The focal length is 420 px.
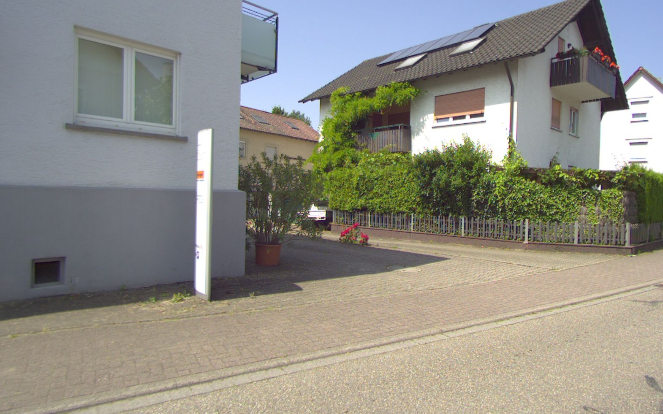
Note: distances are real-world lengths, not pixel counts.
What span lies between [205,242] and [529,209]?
36.3 ft

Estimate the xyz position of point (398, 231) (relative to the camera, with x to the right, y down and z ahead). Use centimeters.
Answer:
(266, 91, 1633)

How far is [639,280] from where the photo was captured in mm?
8140

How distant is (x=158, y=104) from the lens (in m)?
7.03

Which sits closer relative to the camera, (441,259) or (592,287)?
(592,287)

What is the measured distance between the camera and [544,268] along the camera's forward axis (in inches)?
354

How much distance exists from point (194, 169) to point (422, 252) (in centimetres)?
657

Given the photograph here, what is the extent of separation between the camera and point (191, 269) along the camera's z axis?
6.90 metres

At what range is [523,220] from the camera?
13004 mm

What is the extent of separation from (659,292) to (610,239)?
6.05 m

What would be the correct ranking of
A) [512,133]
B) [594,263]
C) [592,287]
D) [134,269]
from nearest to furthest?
[134,269], [592,287], [594,263], [512,133]

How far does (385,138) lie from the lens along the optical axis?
19595 millimetres

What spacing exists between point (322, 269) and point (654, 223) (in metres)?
13.8

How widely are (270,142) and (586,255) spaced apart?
28572 mm

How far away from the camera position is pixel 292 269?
818 cm

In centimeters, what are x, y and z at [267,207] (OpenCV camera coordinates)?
(-133, 1, 877)

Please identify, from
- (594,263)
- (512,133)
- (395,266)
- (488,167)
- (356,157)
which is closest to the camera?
(395,266)

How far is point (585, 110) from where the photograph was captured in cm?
2132

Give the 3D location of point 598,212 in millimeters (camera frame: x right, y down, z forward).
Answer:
(8319, 166, 12680)

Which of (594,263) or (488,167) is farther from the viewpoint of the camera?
(488,167)

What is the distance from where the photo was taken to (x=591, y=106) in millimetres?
22025

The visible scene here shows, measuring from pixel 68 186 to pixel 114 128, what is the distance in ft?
3.28

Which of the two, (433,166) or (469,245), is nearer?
(469,245)
